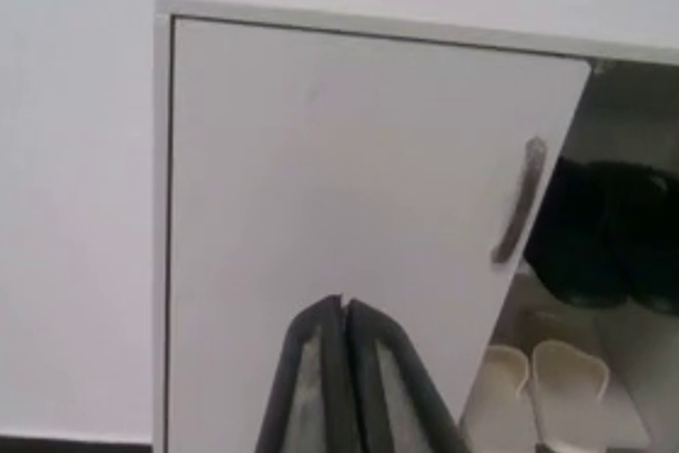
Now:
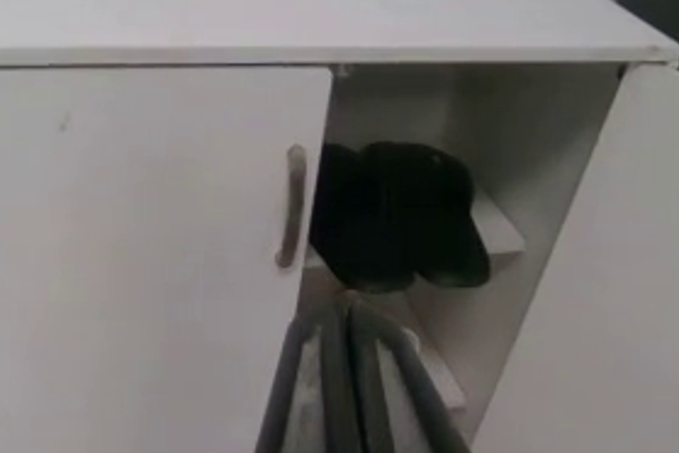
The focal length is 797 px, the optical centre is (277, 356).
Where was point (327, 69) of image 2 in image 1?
[586, 63]
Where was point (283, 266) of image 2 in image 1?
[498, 262]
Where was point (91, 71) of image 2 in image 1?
[352, 40]
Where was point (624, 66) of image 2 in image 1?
out of view
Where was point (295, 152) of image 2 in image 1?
[535, 145]
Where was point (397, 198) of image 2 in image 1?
[617, 217]
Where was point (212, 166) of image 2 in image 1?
[449, 150]
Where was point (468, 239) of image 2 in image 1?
out of view
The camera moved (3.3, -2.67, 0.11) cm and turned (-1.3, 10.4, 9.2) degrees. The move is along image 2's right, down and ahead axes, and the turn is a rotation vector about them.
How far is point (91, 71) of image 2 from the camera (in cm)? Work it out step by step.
Match in image 1: (352, 40)
Lens distortion: small
Without the rotation = (352, 40) rotated by (1.3, -10.4, -9.2) degrees = (154, 21)
Parallax in x = 154 - 91 = 63 px
Pixels from centre = 154 - 277 = -123 px
Depth = (focal length × move right - pixels from centre × move ahead) / parallax = (797 × 3.3 - (-123) × 0.11) / 63 = (2630.1 - (-13.53)) / 63 = 2643.63 / 63 = 42.0 cm
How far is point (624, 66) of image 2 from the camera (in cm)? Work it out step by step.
Match in image 1: out of view, so can't triangulate
Estimated depth ≈ 53.6 cm
